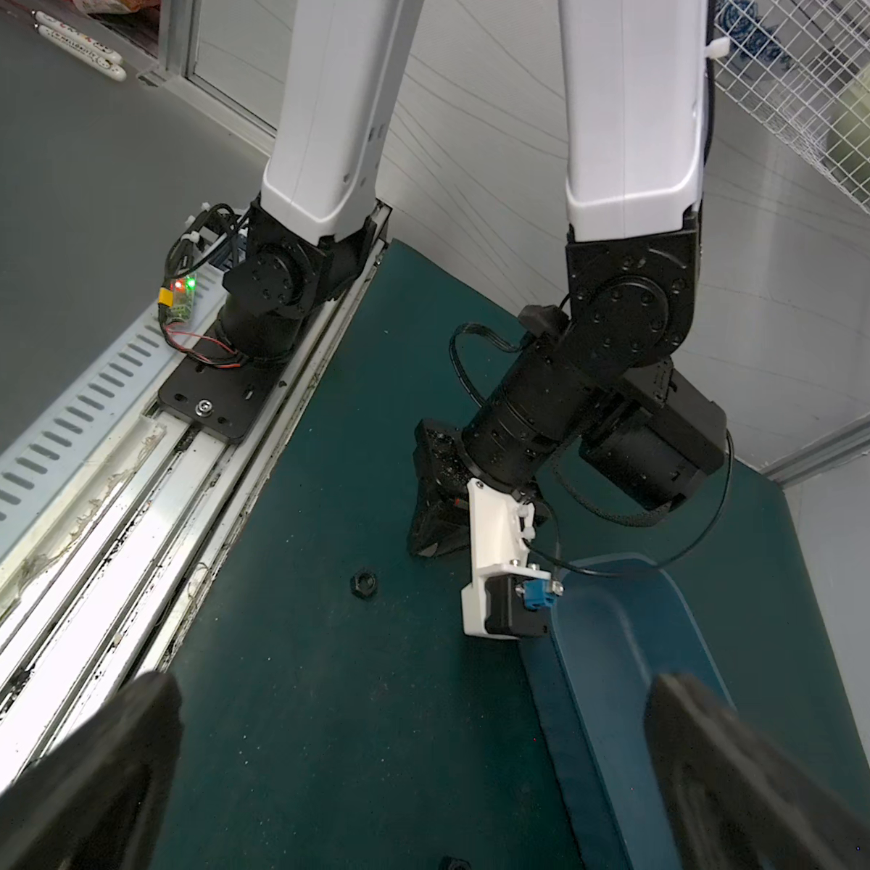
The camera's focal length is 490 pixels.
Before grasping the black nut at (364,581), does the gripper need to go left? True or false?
True
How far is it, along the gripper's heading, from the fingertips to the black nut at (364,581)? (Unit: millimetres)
Roughly 236 mm
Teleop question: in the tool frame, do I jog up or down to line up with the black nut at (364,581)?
Down
